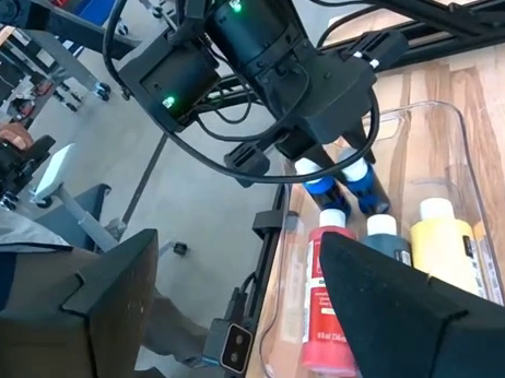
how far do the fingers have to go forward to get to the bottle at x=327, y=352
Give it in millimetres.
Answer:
about 139mm
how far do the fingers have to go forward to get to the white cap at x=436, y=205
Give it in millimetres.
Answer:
about 210mm
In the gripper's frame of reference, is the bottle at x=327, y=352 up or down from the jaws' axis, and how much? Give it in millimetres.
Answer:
down: 189mm
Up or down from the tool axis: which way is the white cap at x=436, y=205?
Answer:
down
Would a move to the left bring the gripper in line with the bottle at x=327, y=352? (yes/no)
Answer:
no
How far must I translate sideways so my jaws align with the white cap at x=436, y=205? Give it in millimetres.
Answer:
right: 207mm
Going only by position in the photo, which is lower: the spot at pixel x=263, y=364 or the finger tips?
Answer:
the spot at pixel x=263, y=364
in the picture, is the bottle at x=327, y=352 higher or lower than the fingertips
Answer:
lower
